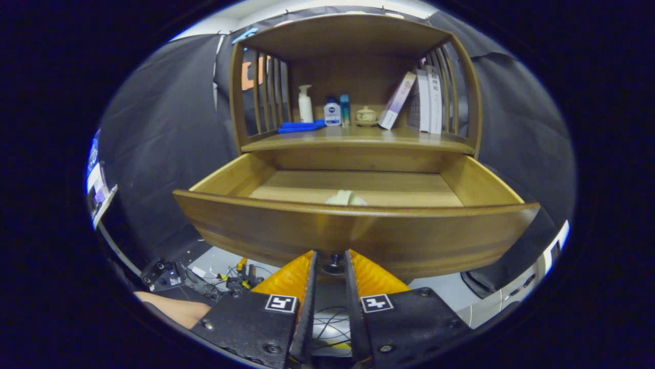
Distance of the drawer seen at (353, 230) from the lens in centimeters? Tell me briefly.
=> Maybe 12.6 centimetres.
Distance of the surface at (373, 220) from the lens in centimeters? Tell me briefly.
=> Maybe 11.7 centimetres.
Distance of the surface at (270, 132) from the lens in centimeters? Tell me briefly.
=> Maybe 46.9 centimetres.
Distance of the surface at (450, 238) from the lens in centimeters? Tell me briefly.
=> Maybe 11.4 centimetres.
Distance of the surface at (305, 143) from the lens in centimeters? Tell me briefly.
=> Maybe 31.1 centimetres.
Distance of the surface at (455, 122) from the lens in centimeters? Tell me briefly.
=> Maybe 30.0 centimetres.
